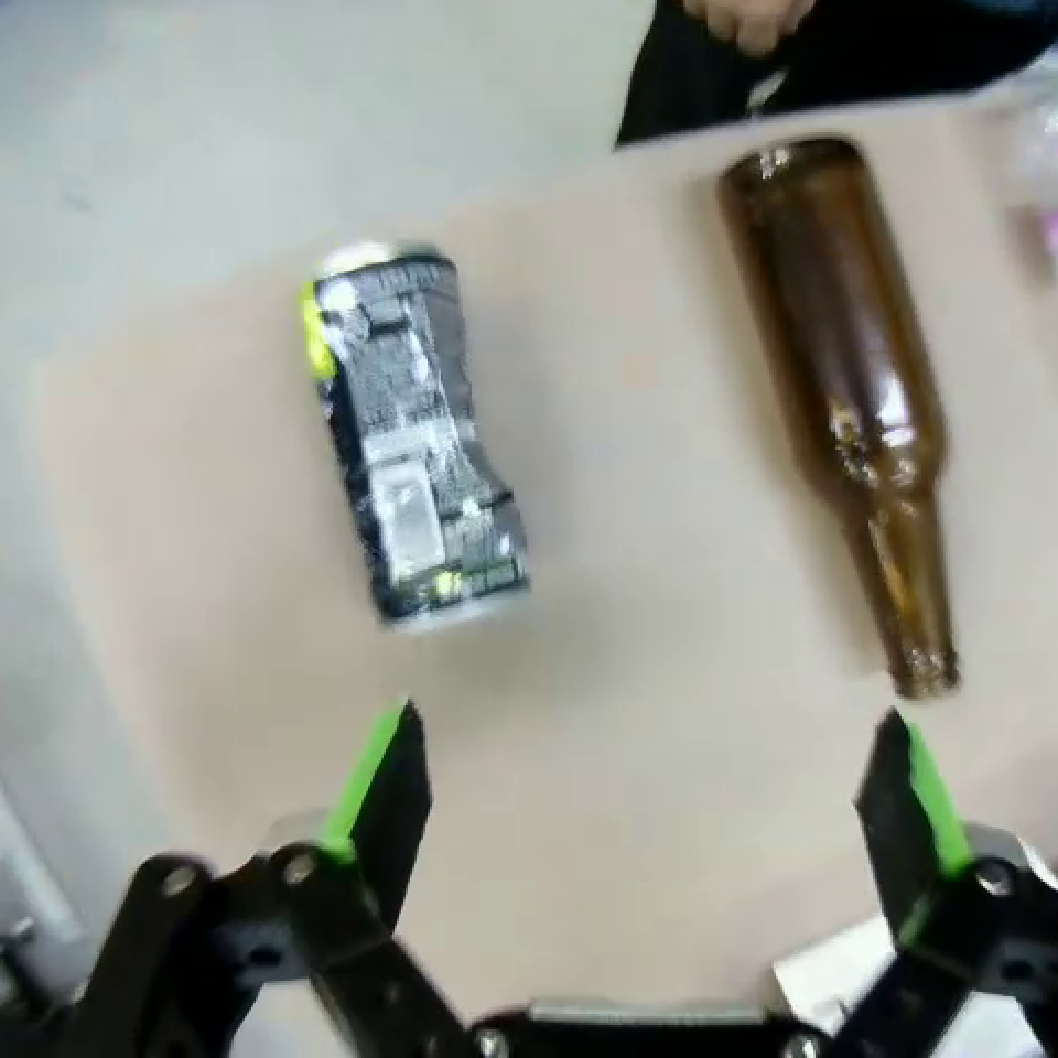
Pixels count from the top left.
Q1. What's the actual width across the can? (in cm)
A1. 4.4

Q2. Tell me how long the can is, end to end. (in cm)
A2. 11.8

